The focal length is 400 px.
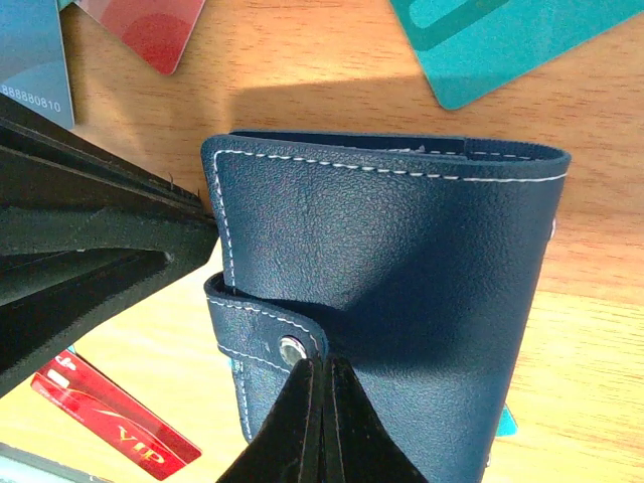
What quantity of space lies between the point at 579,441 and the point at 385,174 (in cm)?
10.4

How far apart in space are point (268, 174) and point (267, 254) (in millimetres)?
20

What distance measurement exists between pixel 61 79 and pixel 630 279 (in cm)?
15.0

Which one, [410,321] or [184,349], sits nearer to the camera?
[410,321]

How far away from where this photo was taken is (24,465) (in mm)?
263

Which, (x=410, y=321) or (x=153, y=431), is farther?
(x=153, y=431)

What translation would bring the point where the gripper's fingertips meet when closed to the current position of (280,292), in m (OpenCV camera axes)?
(-0.010, -0.020, 0.003)

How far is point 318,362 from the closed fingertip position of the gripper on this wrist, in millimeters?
10

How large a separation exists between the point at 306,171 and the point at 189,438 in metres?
0.156

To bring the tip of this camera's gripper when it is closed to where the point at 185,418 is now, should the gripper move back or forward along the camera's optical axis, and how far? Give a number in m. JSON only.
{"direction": "forward", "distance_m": 0.078}

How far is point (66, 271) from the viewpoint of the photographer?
9.3cm

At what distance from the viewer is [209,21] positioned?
8.9 cm

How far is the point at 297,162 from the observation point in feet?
0.268

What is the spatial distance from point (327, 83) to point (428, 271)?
4.7cm

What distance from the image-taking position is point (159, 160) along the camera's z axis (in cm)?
11.1

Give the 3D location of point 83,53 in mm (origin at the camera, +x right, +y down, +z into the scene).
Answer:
(-62, -48, 102)

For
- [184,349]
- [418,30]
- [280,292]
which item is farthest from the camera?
[184,349]

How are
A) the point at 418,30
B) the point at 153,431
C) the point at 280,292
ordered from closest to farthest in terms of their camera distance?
the point at 418,30, the point at 280,292, the point at 153,431

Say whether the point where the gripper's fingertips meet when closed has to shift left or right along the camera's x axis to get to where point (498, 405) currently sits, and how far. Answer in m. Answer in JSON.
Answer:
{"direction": "right", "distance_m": 0.044}

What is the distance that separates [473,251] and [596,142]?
1.32 inches

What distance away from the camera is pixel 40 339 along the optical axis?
0.081m

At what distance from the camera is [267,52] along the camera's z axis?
3.48 inches

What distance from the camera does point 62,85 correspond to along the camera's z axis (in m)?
0.106

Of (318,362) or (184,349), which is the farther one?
(184,349)

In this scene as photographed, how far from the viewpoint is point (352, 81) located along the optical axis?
0.283 feet

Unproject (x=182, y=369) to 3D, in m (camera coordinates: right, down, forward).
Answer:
(-0.054, 0.052, 0.157)

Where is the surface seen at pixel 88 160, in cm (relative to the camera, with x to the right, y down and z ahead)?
(-5.0, -1.7, 8.4)
